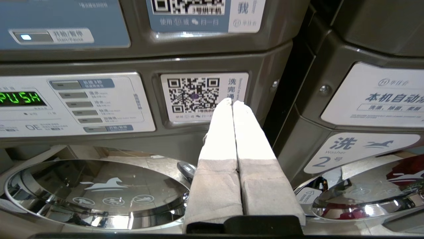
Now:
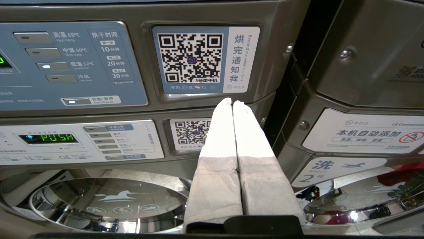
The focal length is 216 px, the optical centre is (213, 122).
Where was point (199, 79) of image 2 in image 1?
[198, 9]
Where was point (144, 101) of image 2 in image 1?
[125, 40]
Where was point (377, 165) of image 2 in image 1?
[407, 144]
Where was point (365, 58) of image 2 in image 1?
out of view
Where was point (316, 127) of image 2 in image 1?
[340, 91]
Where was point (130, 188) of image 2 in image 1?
[119, 174]
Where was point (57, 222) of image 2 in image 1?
[39, 214]
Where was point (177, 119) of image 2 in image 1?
[170, 73]
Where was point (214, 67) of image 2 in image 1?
out of view
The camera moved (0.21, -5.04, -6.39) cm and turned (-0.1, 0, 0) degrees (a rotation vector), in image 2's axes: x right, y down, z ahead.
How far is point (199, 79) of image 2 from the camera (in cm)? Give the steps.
Match in image 1: (198, 9)
Lens distortion: small
Corrected for the turn = (198, 9) rotated by (0.1, 0, 0) degrees = (198, 9)
Parallax in y = 9 − 79 = -70 px
Pixels from centre = 9 − 122 = -113 px
Depth = (focal length × move down − pixels from centre × move ahead) ÷ parallax = (216 × (-5.04) − (-113) × (-6.39)) ÷ (-70) = (-1088.64 − 722.07) ÷ (-70) = -1810.71 ÷ (-70) = 25.9 cm
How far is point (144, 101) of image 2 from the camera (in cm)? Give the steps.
Match in image 1: (125, 40)
Lens distortion: small
Corrected for the turn = (125, 40) rotated by (0.1, 0, 0) degrees = (125, 40)
Parallax in y = 40 − 101 = -61 px
Pixels from centre = 40 − 122 = -82 px
Depth = (focal length × move down − pixels from centre × move ahead) ÷ parallax = (216 × (-5.04) − (-82) × (-6.39)) ÷ (-61) = (-1088.64 − 523.98) ÷ (-61) = -1612.62 ÷ (-61) = 26.4 cm
